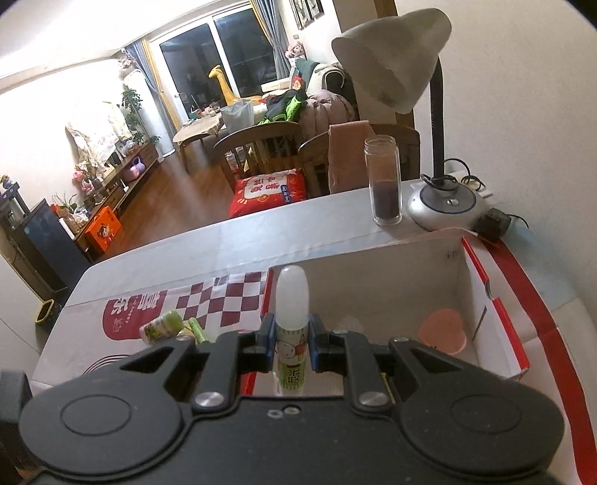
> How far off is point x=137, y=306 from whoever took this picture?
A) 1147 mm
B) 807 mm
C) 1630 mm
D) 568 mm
D) 568 mm
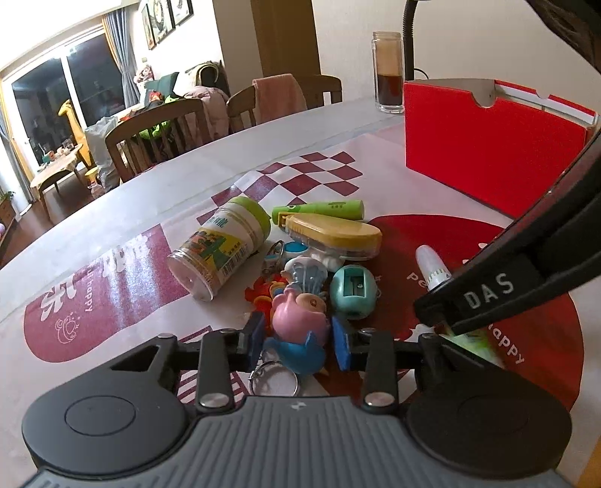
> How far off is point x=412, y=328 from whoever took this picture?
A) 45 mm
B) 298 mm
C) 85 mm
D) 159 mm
D) 159 mm
